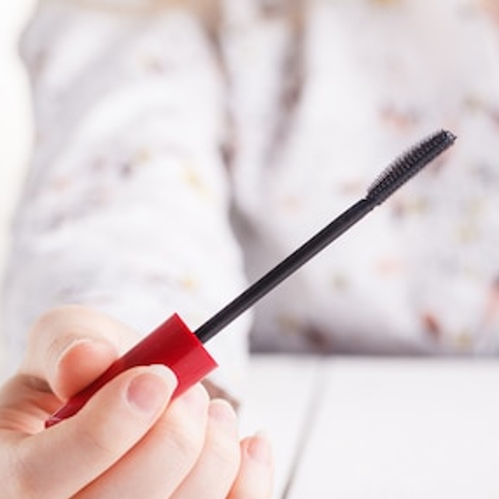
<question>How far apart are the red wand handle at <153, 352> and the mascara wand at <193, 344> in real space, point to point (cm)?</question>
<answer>1.1</answer>
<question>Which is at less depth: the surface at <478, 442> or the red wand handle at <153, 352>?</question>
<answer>red wand handle at <153, 352></answer>
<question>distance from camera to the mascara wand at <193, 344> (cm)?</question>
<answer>52.6</answer>
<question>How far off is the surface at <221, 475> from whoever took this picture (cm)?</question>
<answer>54.7</answer>
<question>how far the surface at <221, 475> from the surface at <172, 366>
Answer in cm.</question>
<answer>3.6</answer>
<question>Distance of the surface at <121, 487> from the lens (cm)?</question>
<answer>53.5</answer>
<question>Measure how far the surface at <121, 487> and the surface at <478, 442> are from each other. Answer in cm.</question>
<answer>18.9</answer>
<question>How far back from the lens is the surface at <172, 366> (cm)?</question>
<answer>52.8</answer>
